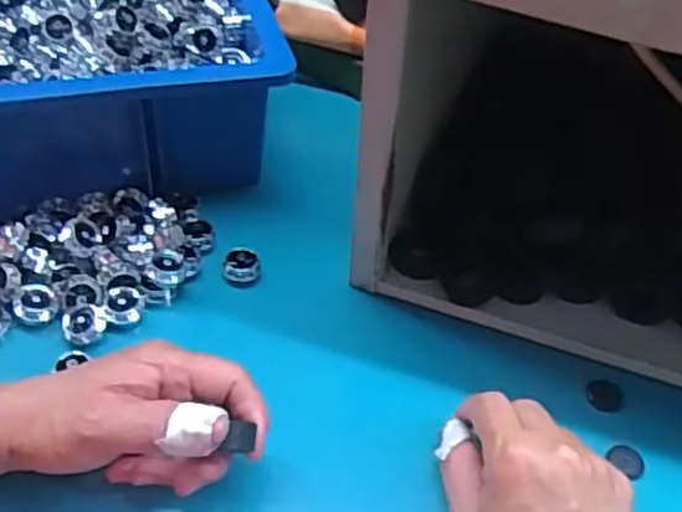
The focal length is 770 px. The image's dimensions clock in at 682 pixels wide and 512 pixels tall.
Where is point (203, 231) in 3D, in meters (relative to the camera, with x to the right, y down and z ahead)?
(-0.097, -0.017, 0.547)

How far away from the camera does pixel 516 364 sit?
487mm

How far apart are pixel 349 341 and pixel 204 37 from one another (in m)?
0.26

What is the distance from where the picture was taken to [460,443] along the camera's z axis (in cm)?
41.7

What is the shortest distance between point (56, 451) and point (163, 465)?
57 mm

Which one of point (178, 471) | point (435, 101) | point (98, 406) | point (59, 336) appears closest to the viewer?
point (98, 406)

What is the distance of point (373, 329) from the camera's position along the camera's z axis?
1.651ft

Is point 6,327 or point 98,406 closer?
point 98,406

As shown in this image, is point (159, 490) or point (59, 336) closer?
point (159, 490)

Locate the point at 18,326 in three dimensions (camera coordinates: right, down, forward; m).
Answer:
(-0.204, 0.044, 0.490)

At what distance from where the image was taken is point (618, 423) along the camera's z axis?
459 mm

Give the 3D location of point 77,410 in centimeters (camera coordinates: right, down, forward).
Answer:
(-12.2, 7.1, 35.8)

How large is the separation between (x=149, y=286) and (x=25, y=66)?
0.572 feet

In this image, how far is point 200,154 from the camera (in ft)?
1.88

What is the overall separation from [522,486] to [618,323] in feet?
0.61

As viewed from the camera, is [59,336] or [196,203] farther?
[196,203]

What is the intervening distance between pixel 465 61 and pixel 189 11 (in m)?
0.28

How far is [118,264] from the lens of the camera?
51.3cm

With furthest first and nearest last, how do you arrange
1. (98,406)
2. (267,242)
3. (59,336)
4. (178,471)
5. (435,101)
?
(267,242), (59,336), (435,101), (178,471), (98,406)

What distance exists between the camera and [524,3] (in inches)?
13.94

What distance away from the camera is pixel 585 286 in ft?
1.67

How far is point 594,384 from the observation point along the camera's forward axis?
478 mm

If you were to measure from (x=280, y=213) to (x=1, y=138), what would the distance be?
21.0cm
